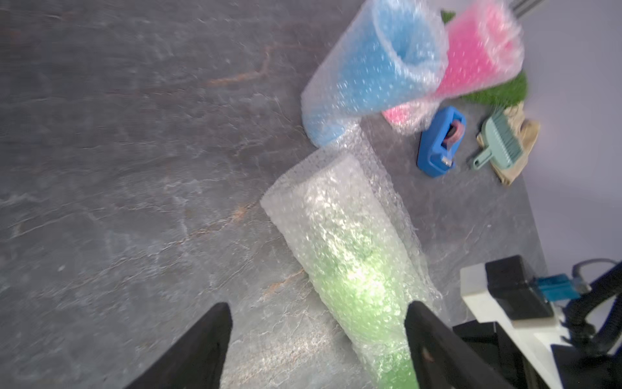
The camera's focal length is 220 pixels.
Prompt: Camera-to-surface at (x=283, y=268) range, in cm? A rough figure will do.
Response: 29 cm

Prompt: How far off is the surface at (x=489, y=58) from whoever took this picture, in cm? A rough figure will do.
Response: 25 cm

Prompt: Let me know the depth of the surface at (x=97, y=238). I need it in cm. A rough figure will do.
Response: 22 cm

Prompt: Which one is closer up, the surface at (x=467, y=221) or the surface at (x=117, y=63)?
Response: the surface at (x=117, y=63)

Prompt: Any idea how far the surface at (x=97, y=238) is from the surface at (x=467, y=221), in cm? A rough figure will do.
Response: 58 cm

